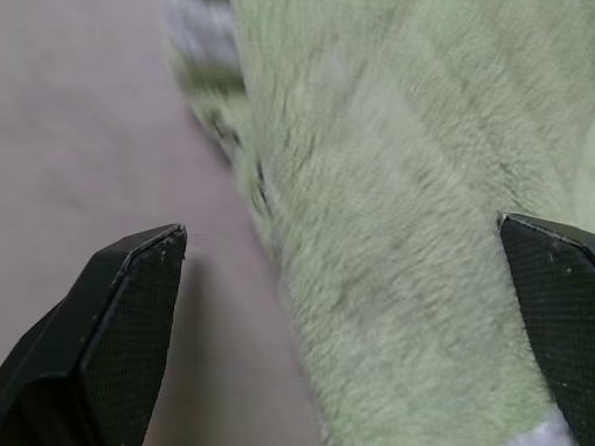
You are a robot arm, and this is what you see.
Q1. Checking: how far is point (94,147) from point (479,63), in inches?
A1. about 3.9 inches

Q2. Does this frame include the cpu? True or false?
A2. false

Q3. Of point (516,288) and point (209,164), which has the smaller depth?
A3. point (516,288)

